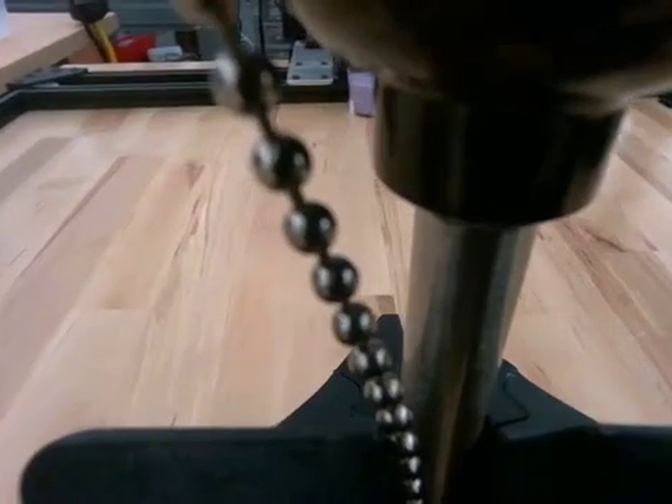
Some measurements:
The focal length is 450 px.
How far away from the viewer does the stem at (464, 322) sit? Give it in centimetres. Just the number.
5.3

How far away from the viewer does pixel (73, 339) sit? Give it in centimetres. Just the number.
24.3

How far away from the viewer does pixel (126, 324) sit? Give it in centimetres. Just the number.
25.0

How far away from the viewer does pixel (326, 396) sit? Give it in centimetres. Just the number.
6.6

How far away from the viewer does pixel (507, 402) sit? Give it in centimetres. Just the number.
6.1

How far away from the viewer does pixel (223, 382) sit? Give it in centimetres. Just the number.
21.6

